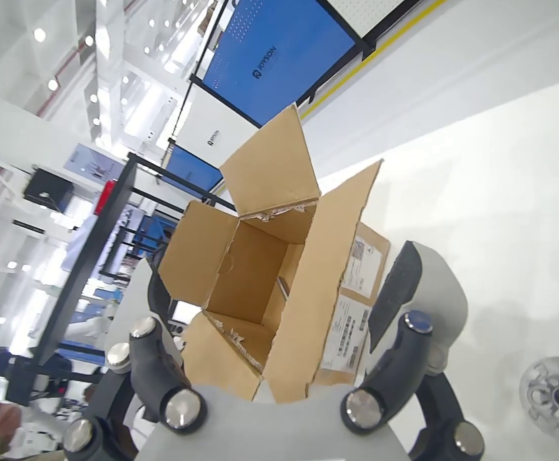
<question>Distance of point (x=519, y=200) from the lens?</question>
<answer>Roughly 26.3 cm from the viewpoint.</answer>
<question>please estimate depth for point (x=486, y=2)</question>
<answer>About 112.2 cm from the camera.</answer>
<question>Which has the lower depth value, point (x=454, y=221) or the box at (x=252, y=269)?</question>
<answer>Point (x=454, y=221), I think.</answer>
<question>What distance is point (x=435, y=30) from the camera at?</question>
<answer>It's roughly 137.8 cm from the lens.</answer>
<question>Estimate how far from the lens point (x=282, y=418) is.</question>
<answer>Roughly 5.8 cm.</answer>
